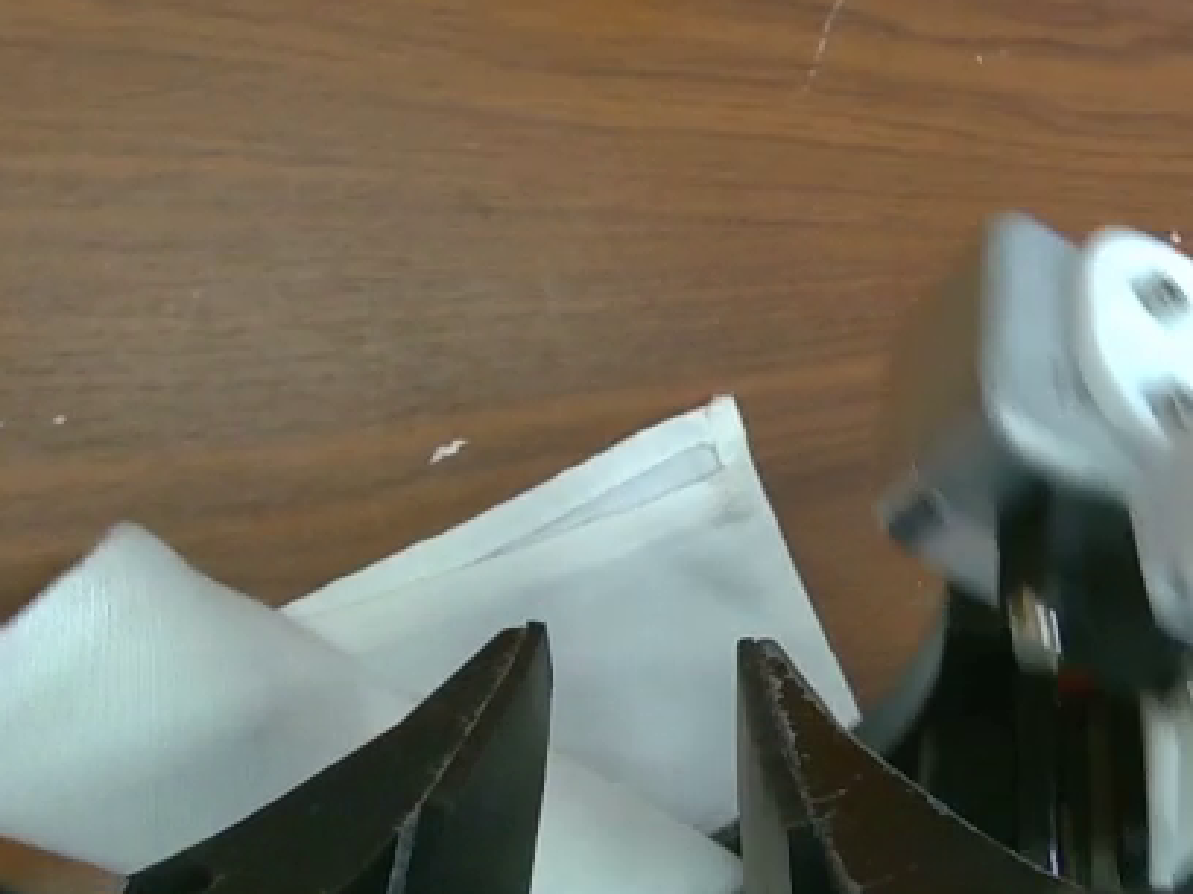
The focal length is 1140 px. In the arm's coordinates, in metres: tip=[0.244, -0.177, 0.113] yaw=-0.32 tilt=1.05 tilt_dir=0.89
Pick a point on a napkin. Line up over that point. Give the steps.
Napkin: at (597, 553)
Where the gripper would land: (391, 636)
Gap right in the image ~ 0.048 m
Gap up in the image ~ 0.018 m
Image right, in the arm's axes = (cos(yaw), sin(yaw)) = (cos(-0.32), sin(-0.32)) = (0.949, -0.315)
Image up, in the arm's axes = (-sin(yaw), cos(yaw)) = (0.315, 0.949)
Move = gap right * image right + gap up * image up = 0.048 * (0.949, -0.315) + 0.018 * (0.315, 0.949) = (0.051, 0.002) m
Goal = tip + move = (0.244, -0.177) + (0.051, 0.002) = (0.295, -0.175) m
Distance to move = sqrt(0.051**2 + 0.002**2) = 0.051 m
Lined up before the move (within 0.02 m)? 0.051 >= 0.02, so no
